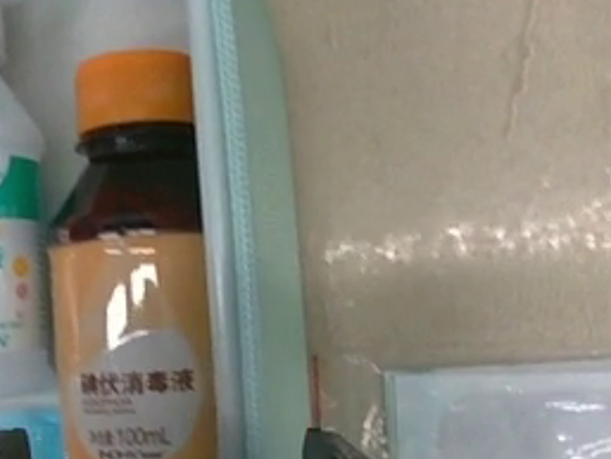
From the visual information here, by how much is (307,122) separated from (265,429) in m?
0.104

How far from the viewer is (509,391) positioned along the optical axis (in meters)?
0.228

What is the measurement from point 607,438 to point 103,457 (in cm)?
11.7

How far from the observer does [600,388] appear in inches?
8.88

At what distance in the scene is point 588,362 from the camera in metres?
0.229

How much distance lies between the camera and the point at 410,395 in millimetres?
231

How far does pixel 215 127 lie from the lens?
0.158 meters

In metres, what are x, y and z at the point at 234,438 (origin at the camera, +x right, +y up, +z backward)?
(-0.012, -0.035, -0.153)

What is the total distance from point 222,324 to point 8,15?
0.445ft

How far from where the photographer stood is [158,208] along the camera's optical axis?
0.193m

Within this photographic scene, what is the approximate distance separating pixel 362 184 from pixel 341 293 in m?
0.027

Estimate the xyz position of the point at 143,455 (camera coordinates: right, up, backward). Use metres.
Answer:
(-0.033, -0.046, -0.185)

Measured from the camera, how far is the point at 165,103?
0.202m

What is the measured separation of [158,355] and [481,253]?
88 mm

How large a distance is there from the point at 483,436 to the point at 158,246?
0.308 feet

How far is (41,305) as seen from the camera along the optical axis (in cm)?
21.3

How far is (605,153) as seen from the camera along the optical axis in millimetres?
233

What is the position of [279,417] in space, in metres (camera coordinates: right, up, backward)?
(-0.005, -0.035, -0.174)
